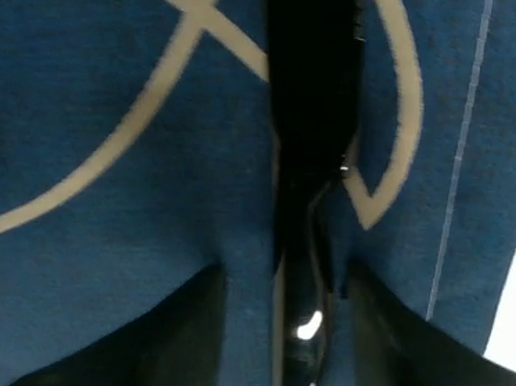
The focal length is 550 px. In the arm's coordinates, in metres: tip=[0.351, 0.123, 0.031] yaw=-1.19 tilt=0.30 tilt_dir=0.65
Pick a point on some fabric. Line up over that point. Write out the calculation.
Fabric: at (61, 20)
Spot straight below the gripper: (286, 275)
Error right in the picture ≈ -0.043 m
Error up in the picture ≈ 0.069 m
Picture right, in the arm's axes = (cos(yaw), sin(yaw)) = (cos(-1.19), sin(-1.19)) = (0.372, -0.928)
Picture up, in the arm's axes = (-sin(yaw), cos(yaw)) = (0.928, 0.372)
Move = error right * picture right + error up * picture up = -0.043 * (0.372, -0.928) + 0.069 * (0.928, 0.372) = (0.048, 0.066) m
Goal = tip + move = (0.351, 0.123) + (0.048, 0.066) = (0.399, 0.189) m
Length of the move = sqrt(0.048^2 + 0.066^2) = 0.082 m
Lined up already (within 0.02 m)? 0.082 >= 0.02, so no
